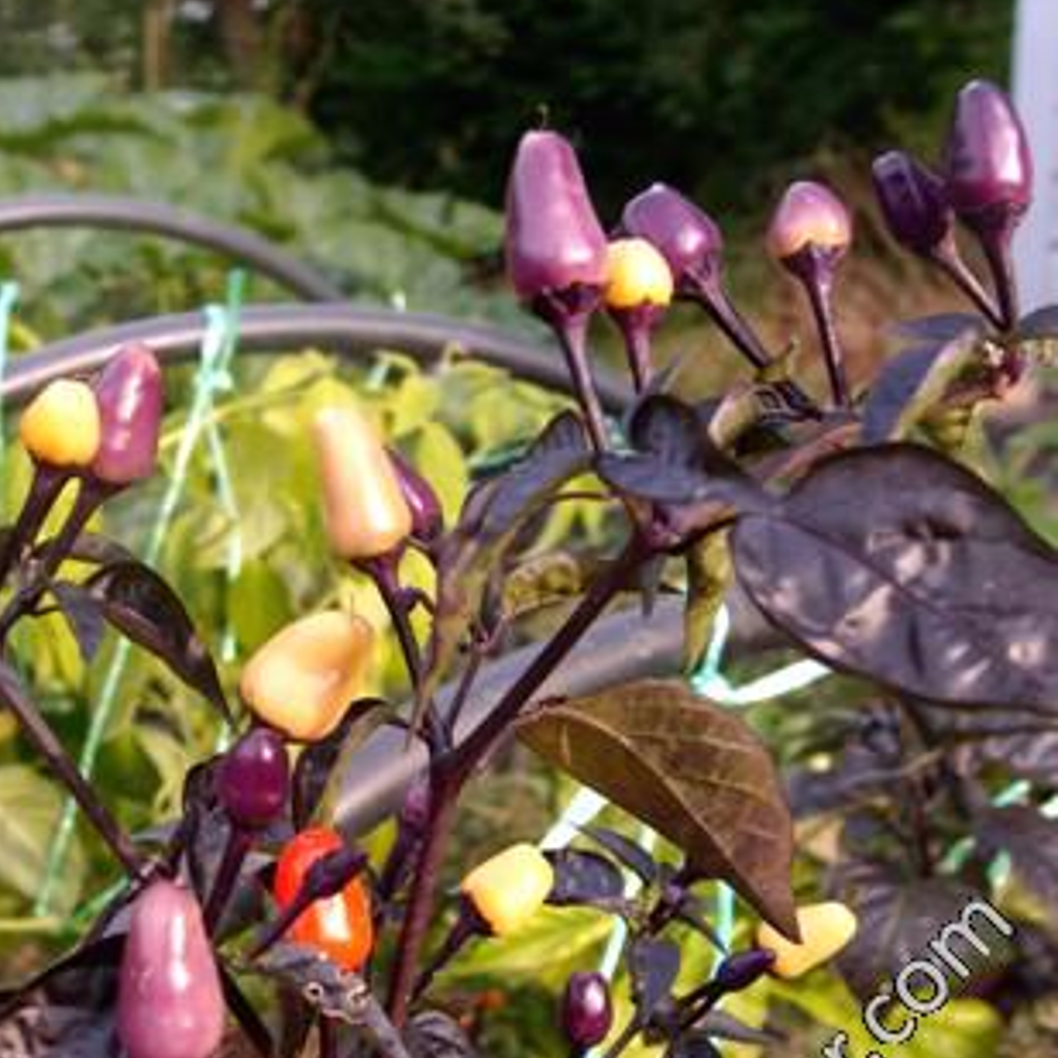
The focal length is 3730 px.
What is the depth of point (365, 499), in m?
0.482
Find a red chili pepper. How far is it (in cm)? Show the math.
Location: (328, 912)
Opposite edges: (293, 836), (355, 970)
Size in the image = sqrt((355 - 293)^2 + (970 - 836)^2) = 148 px
True size ≈ 2.0 cm
Distance = focal length * true size / size in the image = 3730 * 2.0 / 148 = 50.4 cm
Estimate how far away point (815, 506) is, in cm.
44.2
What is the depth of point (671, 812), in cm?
50.3
